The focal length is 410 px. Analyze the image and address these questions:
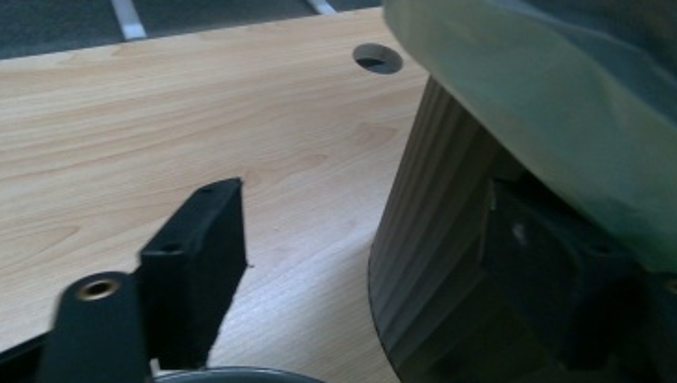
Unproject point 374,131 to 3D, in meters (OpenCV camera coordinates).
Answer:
(0.029, -0.048, 0.322)

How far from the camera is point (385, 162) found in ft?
0.994

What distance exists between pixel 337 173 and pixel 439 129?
0.153m

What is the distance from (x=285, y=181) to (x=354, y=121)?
0.279ft

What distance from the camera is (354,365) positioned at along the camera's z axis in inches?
8.25

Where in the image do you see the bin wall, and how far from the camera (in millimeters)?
(428,240), 163 millimeters

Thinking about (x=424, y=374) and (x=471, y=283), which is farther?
(x=424, y=374)

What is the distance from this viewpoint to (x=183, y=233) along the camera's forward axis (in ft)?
0.245

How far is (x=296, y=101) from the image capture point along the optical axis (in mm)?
328

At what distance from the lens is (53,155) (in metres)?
0.254

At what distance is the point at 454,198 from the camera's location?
0.133 metres

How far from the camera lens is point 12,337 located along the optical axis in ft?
0.614

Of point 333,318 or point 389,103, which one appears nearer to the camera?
point 333,318

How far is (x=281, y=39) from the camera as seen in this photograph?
1.244ft

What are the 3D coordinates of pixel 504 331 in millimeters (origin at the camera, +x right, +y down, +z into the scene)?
(47, 40, 116)

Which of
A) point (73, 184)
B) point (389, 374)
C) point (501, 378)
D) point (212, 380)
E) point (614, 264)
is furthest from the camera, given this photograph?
point (73, 184)

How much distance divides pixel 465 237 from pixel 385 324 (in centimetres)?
9.9

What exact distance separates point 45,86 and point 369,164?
0.808 feet
